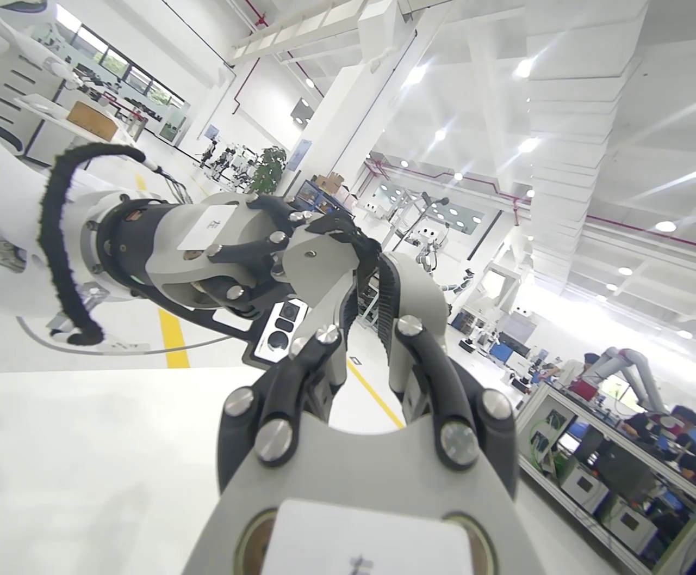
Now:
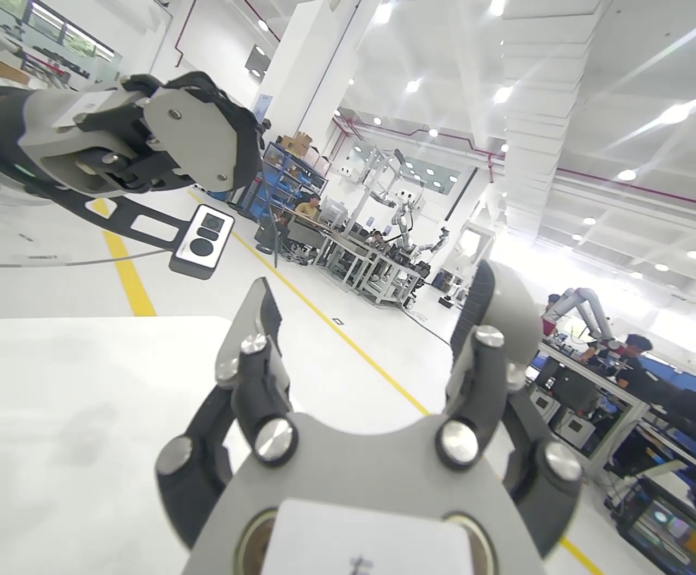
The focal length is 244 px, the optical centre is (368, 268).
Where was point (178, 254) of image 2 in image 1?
[257, 351]
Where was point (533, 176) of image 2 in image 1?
[561, 222]
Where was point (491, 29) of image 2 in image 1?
[518, 88]
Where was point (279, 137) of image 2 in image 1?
[314, 176]
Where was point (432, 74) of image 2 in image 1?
[459, 125]
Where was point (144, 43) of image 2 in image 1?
[208, 94]
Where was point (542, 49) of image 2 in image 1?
[569, 106]
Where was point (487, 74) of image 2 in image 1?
[513, 126]
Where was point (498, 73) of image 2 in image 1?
[524, 126]
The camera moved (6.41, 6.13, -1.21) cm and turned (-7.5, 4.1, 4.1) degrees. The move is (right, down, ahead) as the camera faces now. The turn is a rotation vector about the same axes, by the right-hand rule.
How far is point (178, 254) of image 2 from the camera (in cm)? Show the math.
Same point in image 1: (257, 351)
Lens distortion: small
With the camera's turn undone = (257, 351) rotated by (7.5, -4.1, -4.1) degrees = (245, 327)
Disparity in y = 327 − 254 = 73 px
Pixels from centre = 327 − 268 = 59 px
Depth = (focal length × move down − pixels from centre × move ahead) / disparity = (244 × 6.13 − 59 × (-1.21)) / 73 = (1495.72 − (-71.39)) / 73 = 1567.11 / 73 = 21.5 cm
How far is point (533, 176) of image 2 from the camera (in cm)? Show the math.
Same point in image 1: (561, 222)
Lens distortion: small
With the camera's turn undone = (561, 222) rotated by (7.5, -4.1, -4.1) degrees = (536, 178)
Disparity in x = 536 − 533 = 3 px, too small to triangulate
Depth by eye ≈ 587.0 cm
